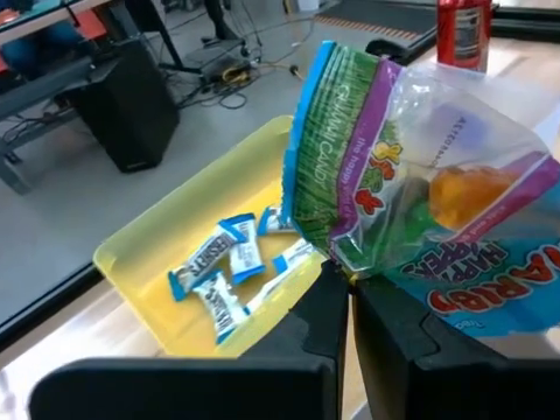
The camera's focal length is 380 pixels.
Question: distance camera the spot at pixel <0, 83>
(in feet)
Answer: 8.5 ft

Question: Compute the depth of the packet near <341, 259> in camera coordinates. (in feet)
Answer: 0.3 ft

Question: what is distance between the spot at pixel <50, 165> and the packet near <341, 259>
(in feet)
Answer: 10.6 ft

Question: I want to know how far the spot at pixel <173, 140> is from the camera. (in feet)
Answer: 8.5 ft

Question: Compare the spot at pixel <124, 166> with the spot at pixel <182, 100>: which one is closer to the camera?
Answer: the spot at pixel <124, 166>

